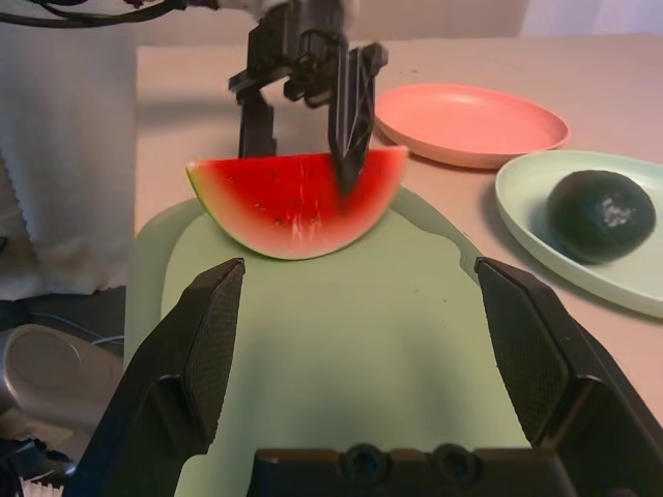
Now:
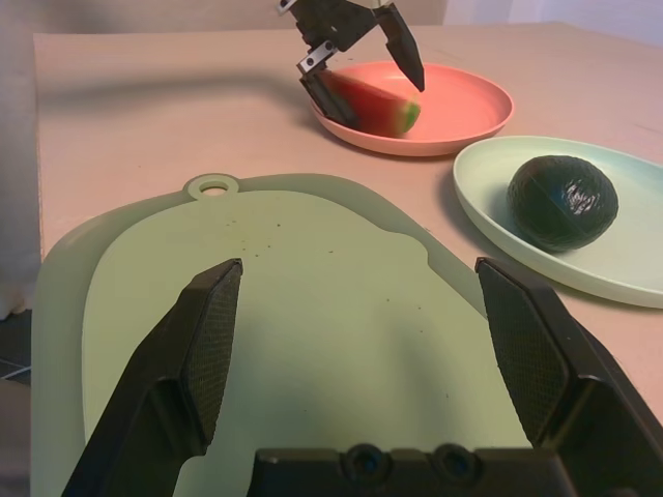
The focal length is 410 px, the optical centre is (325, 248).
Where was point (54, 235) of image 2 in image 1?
[144, 217]
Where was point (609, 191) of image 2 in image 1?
[646, 205]
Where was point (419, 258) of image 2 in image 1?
[452, 258]
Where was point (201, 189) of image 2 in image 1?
hidden
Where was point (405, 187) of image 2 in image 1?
[450, 195]
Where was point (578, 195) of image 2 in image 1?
[613, 208]
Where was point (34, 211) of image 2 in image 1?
[123, 201]
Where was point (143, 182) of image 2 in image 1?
hidden
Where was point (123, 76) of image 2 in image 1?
[208, 84]
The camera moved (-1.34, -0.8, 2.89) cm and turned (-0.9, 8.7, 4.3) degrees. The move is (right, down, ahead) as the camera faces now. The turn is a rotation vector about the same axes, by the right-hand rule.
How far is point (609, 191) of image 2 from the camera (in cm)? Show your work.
In image 1: (646, 205)
Lens distortion: small
With the camera's turn undone = (646, 205) rotated by (0.9, -8.7, -4.3) degrees = (552, 183)
Parallax in x = 552 - 609 = -57 px
Pixels from centre = 552 - 325 = 227 px
Depth = (focal length · move right - pixels from centre · move ahead) / parallax = (410 · (-1.34) - 227 · 2.89) / (-57) = (-549.4 - 656.03) / (-57) = -1205.43 / (-57) = 21.1 cm
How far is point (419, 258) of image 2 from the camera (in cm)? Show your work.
In image 1: (452, 258)
Lens distortion: small
With the camera's turn undone = (452, 258) rotated by (0.9, -8.7, -4.3) degrees = (387, 244)
Parallax in x = 387 - 419 = -32 px
Pixels from centre = 387 - 325 = 62 px
Depth = (focal length · move right - pixels from centre · move ahead) / parallax = (410 · (-1.34) - 62 · 2.89) / (-32) = (-549.4 - 179.18) / (-32) = -728.58 / (-32) = 22.8 cm
